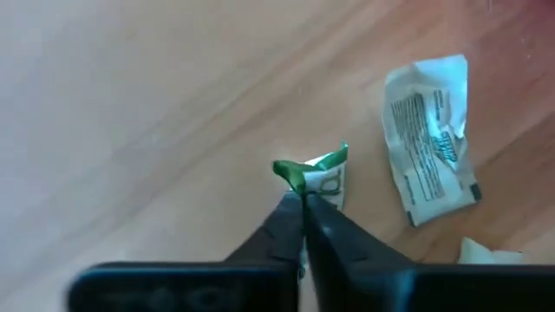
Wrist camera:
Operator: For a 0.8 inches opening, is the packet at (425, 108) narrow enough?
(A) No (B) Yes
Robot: A
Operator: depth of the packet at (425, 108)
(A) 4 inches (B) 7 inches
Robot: A
